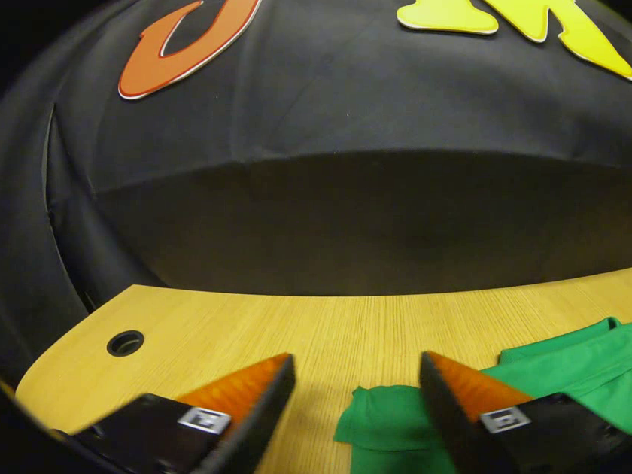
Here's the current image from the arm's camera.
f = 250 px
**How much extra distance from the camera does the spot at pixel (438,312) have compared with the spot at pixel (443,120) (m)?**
0.043

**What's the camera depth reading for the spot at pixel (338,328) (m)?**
0.223

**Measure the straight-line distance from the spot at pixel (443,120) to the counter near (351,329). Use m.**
0.239

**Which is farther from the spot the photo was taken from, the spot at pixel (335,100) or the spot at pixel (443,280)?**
spot at pixel (443,280)

